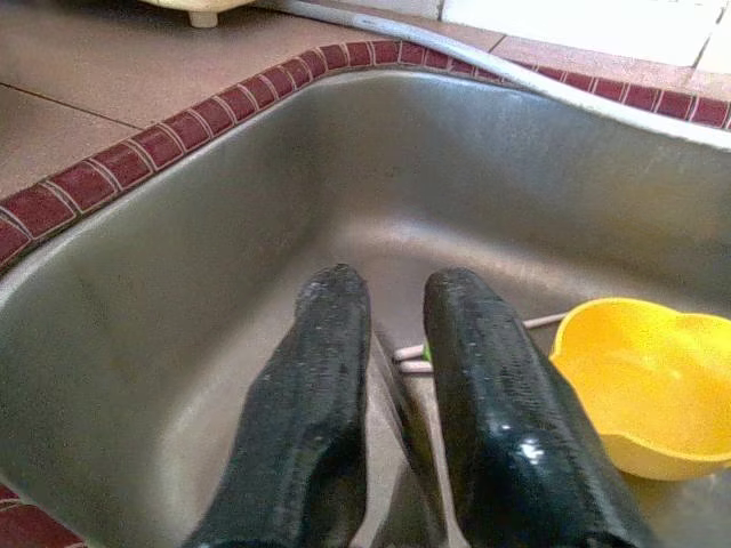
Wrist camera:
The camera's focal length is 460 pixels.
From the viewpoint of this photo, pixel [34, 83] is 23.7 centimetres away.
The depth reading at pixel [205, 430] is 26.3 centimetres.
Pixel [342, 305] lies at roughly 7.7 centimetres from the camera.
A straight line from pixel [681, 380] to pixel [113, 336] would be 29.5 centimetres long.
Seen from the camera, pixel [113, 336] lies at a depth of 20.6 centimetres.
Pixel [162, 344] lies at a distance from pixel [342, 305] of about 19.5 centimetres.
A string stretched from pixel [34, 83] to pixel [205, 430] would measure 20.8 centimetres.
